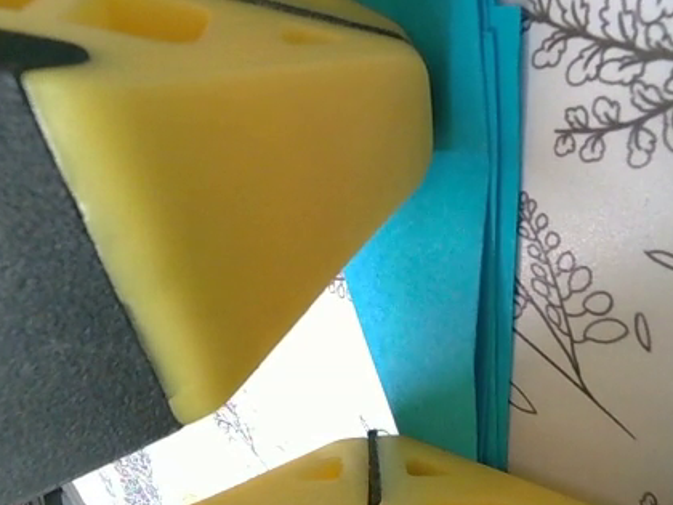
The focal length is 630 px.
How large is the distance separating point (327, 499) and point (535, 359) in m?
0.03

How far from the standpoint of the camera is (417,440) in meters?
0.09

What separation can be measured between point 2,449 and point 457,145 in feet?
0.18

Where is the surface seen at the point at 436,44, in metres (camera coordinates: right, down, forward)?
(0.011, -0.022, 0.066)

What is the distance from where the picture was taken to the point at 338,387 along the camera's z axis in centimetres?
10.6

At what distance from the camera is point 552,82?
0.06 metres

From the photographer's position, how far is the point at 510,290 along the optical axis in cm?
7.0

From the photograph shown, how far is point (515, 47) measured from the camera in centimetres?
6.1

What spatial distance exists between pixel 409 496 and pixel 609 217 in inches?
1.50

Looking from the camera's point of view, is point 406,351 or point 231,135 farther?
point 406,351

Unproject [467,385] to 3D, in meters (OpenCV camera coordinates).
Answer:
(0.017, 0.017, 0.079)

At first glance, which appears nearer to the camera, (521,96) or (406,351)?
(521,96)

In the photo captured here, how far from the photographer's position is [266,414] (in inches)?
5.15

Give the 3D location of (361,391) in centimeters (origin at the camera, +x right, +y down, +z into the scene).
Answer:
(0.4, 2.2, 10.1)

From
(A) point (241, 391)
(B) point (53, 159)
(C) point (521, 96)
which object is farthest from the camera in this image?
(A) point (241, 391)

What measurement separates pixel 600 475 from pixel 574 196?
3.2 cm

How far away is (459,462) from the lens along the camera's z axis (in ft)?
0.26

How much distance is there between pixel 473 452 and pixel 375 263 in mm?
28

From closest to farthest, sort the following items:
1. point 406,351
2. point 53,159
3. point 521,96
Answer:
point 53,159, point 521,96, point 406,351

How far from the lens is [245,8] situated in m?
0.06

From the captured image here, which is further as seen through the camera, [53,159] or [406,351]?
[406,351]

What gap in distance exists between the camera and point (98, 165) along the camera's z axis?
0.04m
